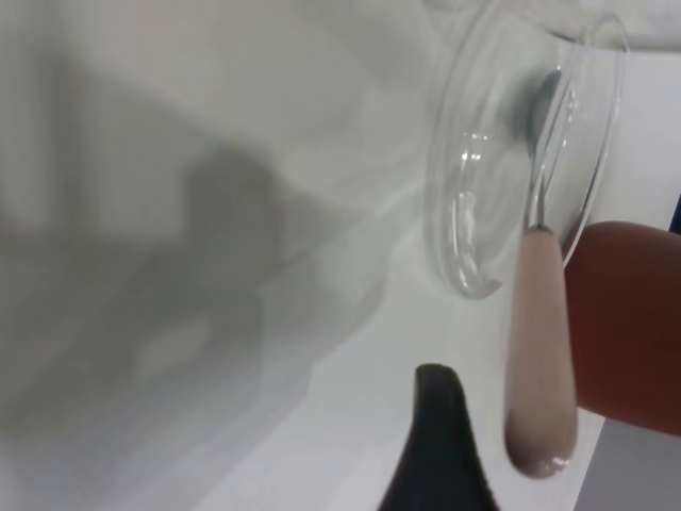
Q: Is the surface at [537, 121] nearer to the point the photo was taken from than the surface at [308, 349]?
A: No.
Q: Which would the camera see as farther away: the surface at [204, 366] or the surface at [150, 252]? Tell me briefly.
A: It's the surface at [204, 366].
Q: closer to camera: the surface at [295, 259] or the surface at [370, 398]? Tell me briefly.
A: I'd say the surface at [295, 259].
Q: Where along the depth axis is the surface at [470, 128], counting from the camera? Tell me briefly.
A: Looks like 193mm.
